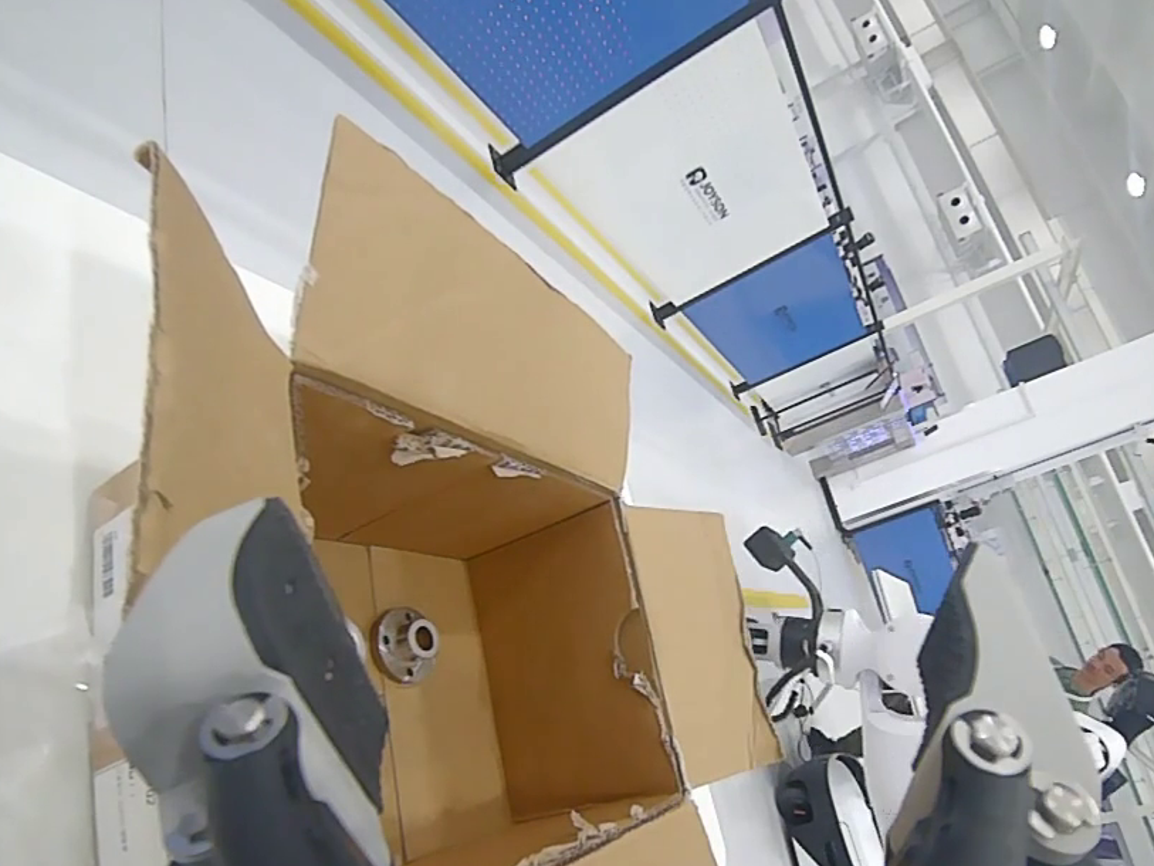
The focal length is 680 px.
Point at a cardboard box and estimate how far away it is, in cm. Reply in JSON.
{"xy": [443, 412], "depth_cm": 37.0}
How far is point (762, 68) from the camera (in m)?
2.334
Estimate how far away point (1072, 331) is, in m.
6.227
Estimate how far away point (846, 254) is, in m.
3.529
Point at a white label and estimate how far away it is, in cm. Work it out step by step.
Pixel: (102, 552)
Opposite edges: (104, 645), (113, 517)
Size in pixels = sqrt((113 - 104)^2 + (645 - 517)^2) = 128 px
Real size: about 6.6 cm
Depth = focal length * real size / size in pixels = 680 * 6.6 / 128 = 35.1 cm
